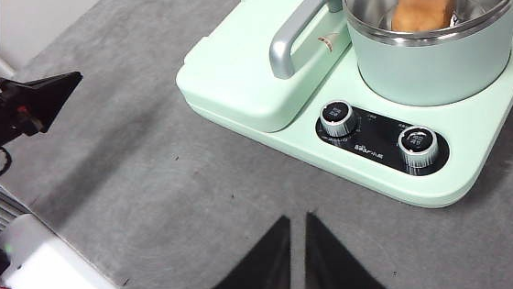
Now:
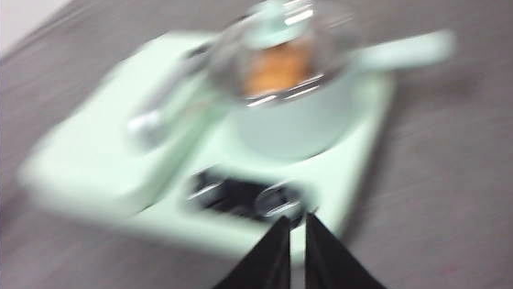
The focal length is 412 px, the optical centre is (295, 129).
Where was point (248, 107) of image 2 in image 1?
[387, 44]
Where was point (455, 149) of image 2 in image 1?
out of view
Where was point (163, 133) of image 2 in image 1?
[296, 62]
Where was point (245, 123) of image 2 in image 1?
[382, 61]
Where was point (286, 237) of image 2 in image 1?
on the gripper
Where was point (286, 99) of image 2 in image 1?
[435, 40]
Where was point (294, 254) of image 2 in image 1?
[419, 202]
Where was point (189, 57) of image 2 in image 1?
out of view
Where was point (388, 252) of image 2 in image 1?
out of view
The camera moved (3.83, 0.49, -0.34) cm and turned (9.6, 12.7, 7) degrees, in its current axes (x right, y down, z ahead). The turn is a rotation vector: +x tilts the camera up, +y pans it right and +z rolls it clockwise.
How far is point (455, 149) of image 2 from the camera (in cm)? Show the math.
Match in image 1: out of view, so can't triangulate
Estimated depth ≈ 46.1 cm
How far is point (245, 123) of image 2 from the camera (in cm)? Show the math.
Match in image 1: (382, 61)
Lens distortion: small
Without the rotation = (382, 61) rotated by (-9.6, -12.7, -7) degrees = (284, 127)
Disparity in x = 284 - 245 = 39 px
Pixels from centre = 284 - 295 = -11 px
Depth = (focal length · move right - pixels from centre · move ahead) / disparity = (412 · 3.83 - (-11) · (-0.34)) / 39 = (1577.96 - 3.74) / 39 = 1574.22 / 39 = 40.4 cm
